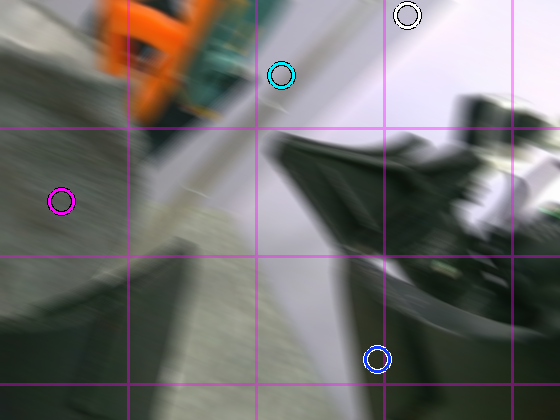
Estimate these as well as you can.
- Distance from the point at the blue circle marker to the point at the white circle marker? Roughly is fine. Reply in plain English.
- Straight-line distance, the point at the white circle marker to the point at the blue circle marker: 0.80 meters.
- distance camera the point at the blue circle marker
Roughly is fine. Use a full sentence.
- In camera coordinates, the point at the blue circle marker has a depth of 0.09 meters.
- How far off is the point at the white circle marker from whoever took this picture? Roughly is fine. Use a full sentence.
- The depth of the point at the white circle marker is 0.71 meters.
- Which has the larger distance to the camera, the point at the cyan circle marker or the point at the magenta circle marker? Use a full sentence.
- Between the point at the cyan circle marker and the point at the magenta circle marker, the object deeper in the scene is the point at the cyan circle marker.
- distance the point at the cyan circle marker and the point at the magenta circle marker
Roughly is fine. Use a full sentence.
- The direct distance between the point at the cyan circle marker and the point at the magenta circle marker works out to 0.63 meters.
